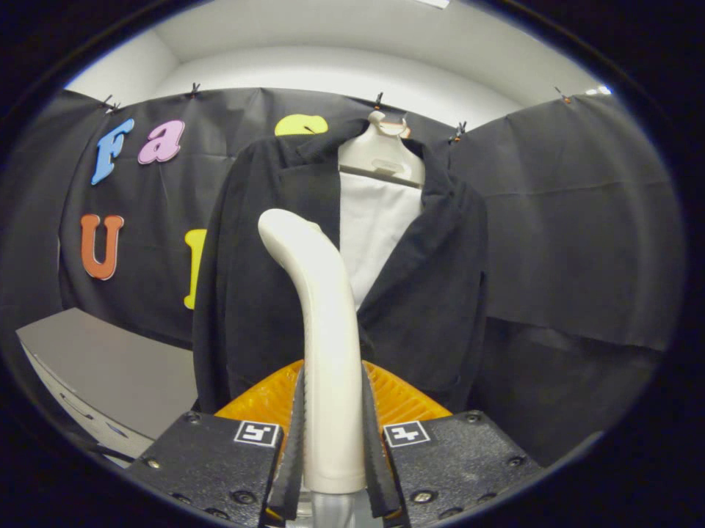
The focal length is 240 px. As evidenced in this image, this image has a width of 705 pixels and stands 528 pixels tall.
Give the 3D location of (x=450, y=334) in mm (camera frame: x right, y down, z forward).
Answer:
(140, 113, 300)

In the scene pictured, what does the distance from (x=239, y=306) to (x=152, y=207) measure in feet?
2.43

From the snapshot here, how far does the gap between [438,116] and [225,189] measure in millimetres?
1063

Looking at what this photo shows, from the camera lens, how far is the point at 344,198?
27.5cm

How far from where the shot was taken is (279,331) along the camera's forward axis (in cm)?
23.7

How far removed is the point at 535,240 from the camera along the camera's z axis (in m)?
0.45

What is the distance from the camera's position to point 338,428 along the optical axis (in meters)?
0.08

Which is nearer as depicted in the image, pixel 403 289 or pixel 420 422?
pixel 420 422

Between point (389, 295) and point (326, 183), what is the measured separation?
16.8 cm

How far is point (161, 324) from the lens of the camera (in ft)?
2.11

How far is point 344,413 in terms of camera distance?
88 mm

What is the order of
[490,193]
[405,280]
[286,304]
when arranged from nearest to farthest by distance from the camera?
1. [286,304]
2. [405,280]
3. [490,193]

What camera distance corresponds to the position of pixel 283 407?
8.3 centimetres

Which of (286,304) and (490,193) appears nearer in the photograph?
(286,304)

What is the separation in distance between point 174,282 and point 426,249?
800 mm

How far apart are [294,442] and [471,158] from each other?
0.95m

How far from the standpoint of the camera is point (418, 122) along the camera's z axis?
32.54 inches

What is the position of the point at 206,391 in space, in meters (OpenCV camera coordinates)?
(-0.194, 0.198, 0.226)

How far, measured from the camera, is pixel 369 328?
267 mm

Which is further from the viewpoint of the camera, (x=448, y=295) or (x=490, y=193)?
(x=490, y=193)

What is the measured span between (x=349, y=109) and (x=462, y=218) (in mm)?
755

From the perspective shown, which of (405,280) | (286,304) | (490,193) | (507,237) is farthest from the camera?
(490,193)

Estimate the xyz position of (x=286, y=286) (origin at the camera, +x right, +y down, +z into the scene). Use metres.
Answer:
(-0.069, 0.027, 0.239)
